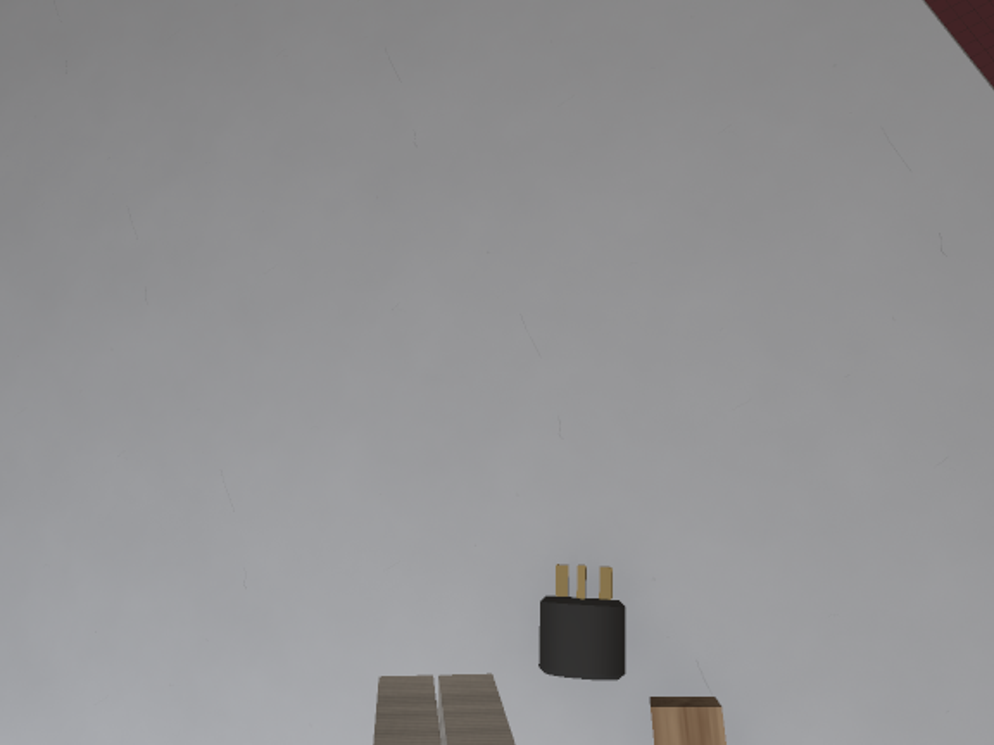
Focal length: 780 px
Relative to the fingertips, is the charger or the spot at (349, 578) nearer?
the charger
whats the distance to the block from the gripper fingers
10.5 inches
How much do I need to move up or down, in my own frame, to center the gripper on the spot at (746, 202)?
up by 2.1 inches
